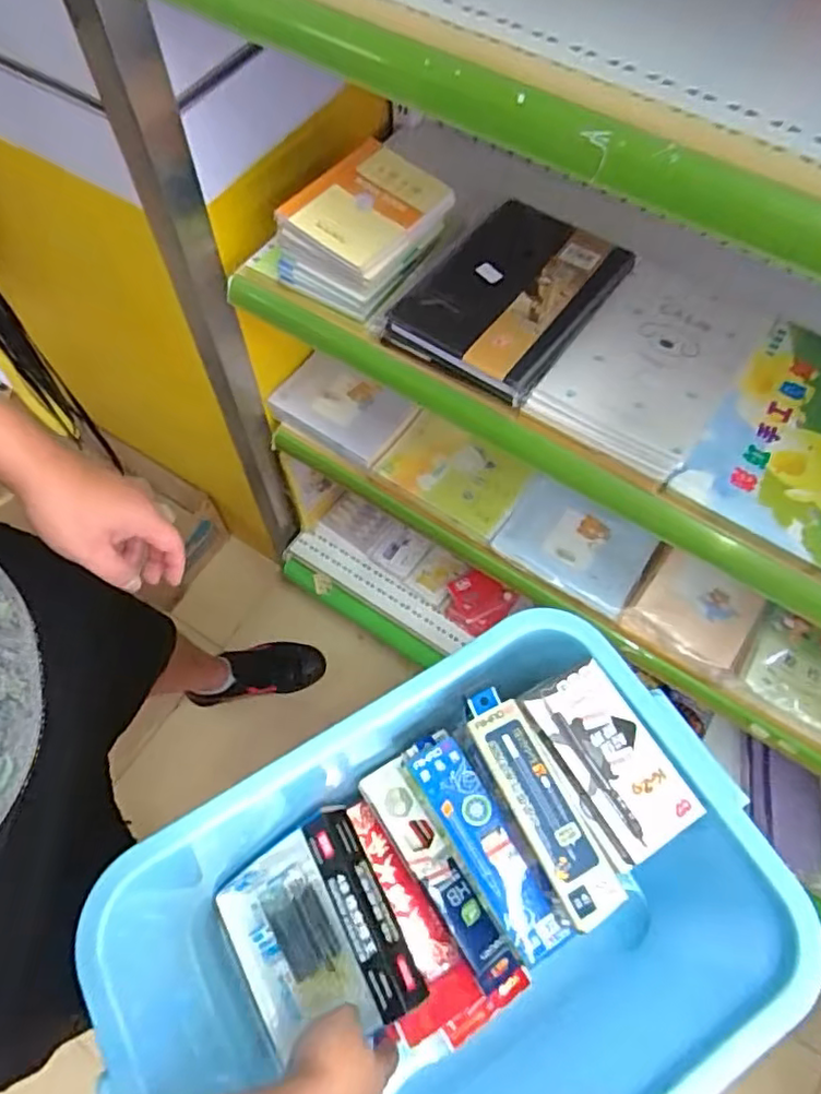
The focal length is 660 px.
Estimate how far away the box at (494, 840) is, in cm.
55.1
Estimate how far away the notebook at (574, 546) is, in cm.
85.2
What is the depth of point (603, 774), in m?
0.521
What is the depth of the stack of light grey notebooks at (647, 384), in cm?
60.7
